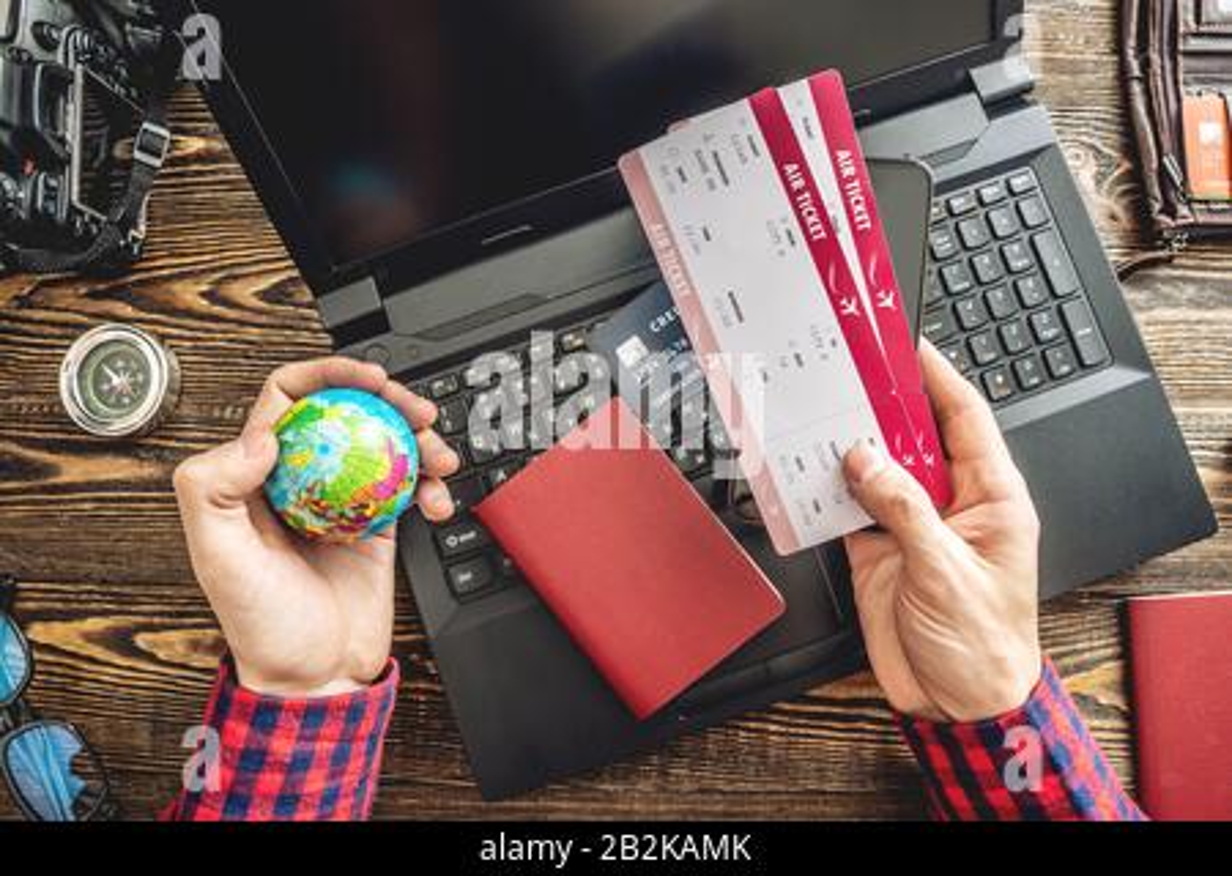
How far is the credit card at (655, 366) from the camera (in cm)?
65.7
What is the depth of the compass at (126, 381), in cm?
72.3
